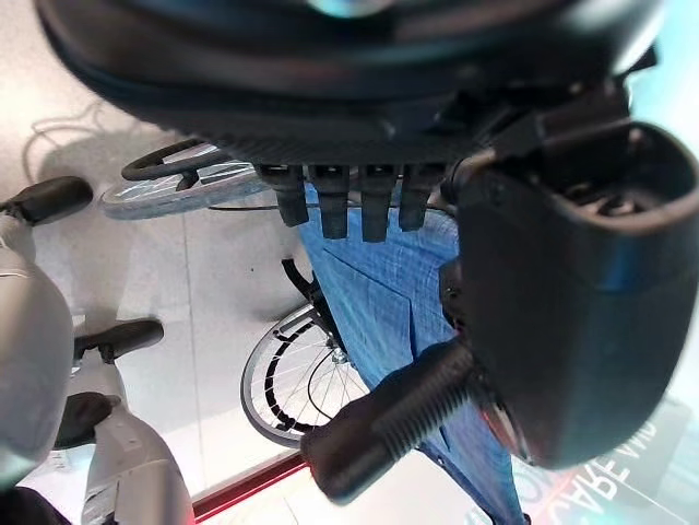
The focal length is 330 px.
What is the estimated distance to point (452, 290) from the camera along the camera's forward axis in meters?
0.141

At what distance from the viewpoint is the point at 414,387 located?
0.453 feet

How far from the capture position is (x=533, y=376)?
2.57 inches

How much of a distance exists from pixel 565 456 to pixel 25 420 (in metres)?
0.304

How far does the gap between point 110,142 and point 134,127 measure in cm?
5.1

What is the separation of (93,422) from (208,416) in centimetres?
54.4

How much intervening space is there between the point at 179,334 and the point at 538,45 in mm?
907

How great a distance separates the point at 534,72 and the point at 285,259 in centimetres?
89.7

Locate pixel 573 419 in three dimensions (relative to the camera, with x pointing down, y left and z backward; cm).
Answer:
(2.7, -3.8, -6.1)

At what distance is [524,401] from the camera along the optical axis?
0.233 ft

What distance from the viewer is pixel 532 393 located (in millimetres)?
68

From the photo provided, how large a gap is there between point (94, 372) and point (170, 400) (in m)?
0.298

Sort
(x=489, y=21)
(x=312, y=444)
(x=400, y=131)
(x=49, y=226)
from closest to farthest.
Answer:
(x=489, y=21), (x=400, y=131), (x=312, y=444), (x=49, y=226)

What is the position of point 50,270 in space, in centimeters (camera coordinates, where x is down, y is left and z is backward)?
(-0.3, 58.4, -60.4)

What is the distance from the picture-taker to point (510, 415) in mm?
78

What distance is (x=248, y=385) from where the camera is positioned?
683 mm

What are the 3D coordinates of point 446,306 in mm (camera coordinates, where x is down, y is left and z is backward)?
(15, -35, -148)

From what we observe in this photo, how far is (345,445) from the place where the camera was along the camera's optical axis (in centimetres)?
12.5

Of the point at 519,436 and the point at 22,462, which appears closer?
the point at 519,436

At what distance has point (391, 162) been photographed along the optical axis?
0.236 ft

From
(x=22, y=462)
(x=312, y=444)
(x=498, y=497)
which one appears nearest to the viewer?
(x=312, y=444)

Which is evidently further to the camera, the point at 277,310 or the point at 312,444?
the point at 277,310

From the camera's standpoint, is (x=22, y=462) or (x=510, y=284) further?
(x=22, y=462)
